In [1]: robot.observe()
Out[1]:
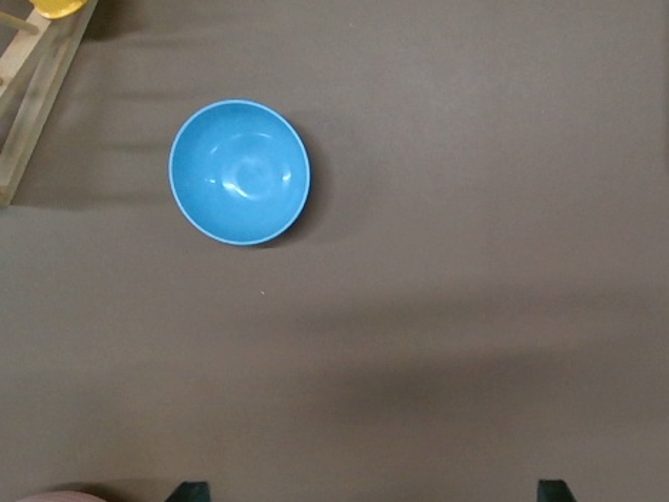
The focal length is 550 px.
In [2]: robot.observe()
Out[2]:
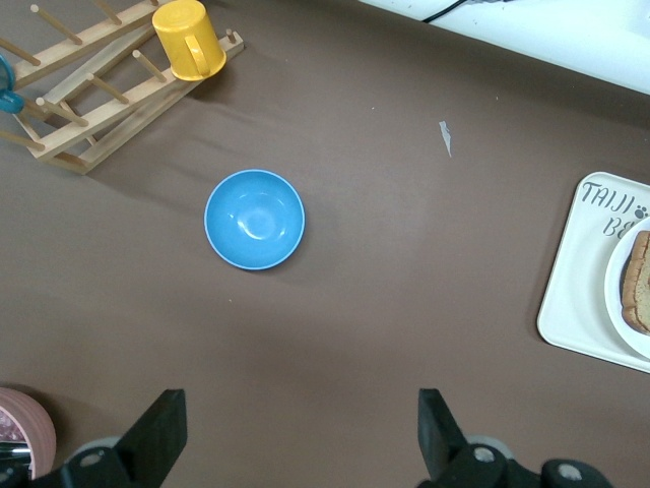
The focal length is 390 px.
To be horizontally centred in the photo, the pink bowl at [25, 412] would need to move right.
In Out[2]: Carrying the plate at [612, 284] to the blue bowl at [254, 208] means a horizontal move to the left in the frame.
